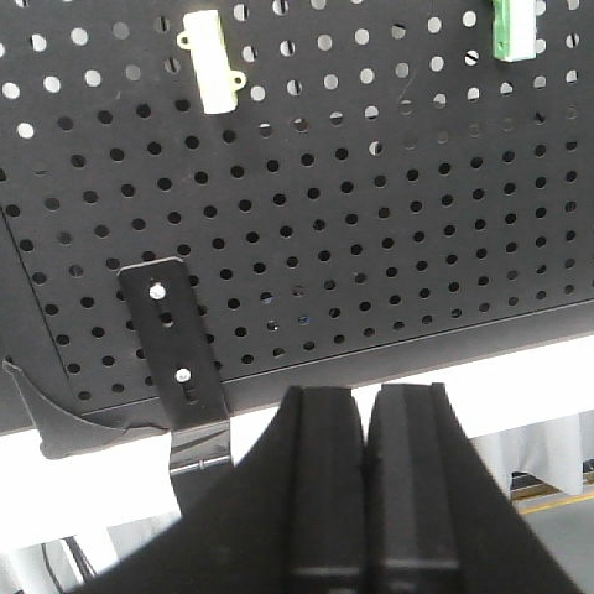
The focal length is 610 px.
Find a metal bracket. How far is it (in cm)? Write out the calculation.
Location: (157, 290)
Opposite edges: (152, 263), (207, 475)
Apparent size = sqrt((207 - 152)^2 + (475 - 263)^2) = 219 px
Actual size: about 10.4 cm
Depth = focal length * actual size / apparent size = 610 * 10.4 / 219 = 29.0 cm
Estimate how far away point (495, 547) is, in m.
0.07
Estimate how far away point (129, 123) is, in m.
0.26
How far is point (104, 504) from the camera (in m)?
0.30
